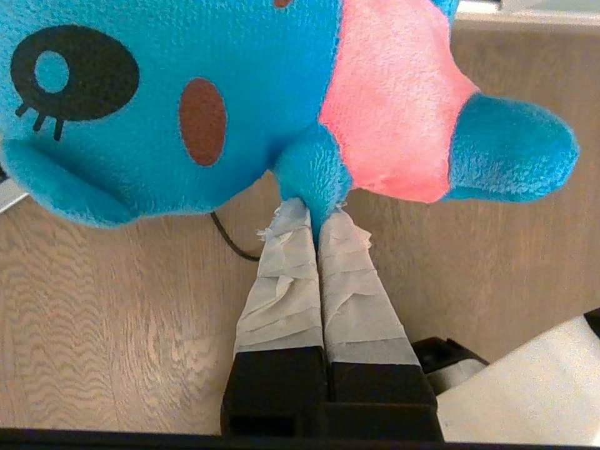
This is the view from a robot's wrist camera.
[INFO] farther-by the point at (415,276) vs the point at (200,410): 15.5cm.
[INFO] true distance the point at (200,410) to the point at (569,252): 104.2cm.
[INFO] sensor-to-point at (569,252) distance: 116.0cm.
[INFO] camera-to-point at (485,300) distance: 106.0cm.
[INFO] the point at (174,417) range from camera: 78.5cm.
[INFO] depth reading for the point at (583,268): 119.4cm.
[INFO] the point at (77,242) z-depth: 66.5cm.
